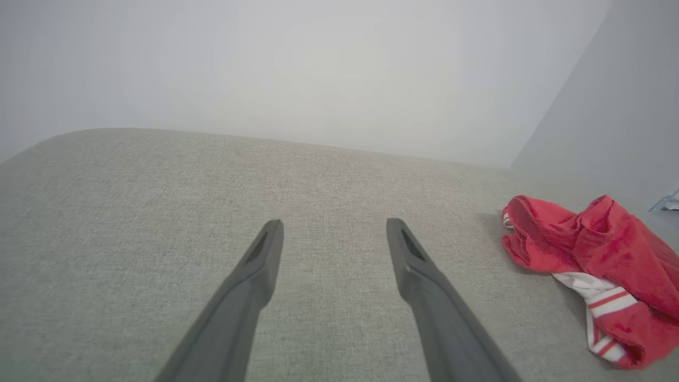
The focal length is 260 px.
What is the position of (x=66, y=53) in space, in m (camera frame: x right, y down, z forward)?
(-0.516, -0.283, 0.455)

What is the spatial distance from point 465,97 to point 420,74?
0.135 meters

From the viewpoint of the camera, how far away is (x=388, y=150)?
0.679 m

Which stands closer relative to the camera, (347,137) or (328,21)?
(328,21)

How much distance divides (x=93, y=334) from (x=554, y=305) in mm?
356

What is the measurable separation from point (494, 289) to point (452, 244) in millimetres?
55

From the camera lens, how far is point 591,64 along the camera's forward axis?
1.975 ft

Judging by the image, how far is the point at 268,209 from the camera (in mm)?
258

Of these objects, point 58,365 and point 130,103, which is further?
point 130,103

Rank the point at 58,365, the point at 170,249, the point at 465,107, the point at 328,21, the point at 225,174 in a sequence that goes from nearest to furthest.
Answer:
the point at 58,365, the point at 170,249, the point at 225,174, the point at 328,21, the point at 465,107

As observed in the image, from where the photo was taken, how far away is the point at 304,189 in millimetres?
295

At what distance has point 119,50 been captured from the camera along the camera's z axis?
1.533ft

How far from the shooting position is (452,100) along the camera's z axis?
0.616 meters

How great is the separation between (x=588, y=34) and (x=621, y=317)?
686 millimetres

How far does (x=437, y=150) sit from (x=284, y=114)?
40.8 cm

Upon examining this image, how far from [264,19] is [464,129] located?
525 mm

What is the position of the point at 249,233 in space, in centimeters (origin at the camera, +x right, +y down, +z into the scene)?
(-8.0, 2.7, 22.9)

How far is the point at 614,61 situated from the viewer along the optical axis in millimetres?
602

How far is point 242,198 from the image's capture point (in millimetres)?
265

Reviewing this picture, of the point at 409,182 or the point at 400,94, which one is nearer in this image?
the point at 409,182

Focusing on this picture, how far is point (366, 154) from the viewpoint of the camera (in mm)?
420

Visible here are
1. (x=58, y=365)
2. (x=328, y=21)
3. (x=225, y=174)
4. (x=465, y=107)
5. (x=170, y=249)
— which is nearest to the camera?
(x=58, y=365)

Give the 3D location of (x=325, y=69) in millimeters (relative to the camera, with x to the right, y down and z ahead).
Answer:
(-29, -280, 540)
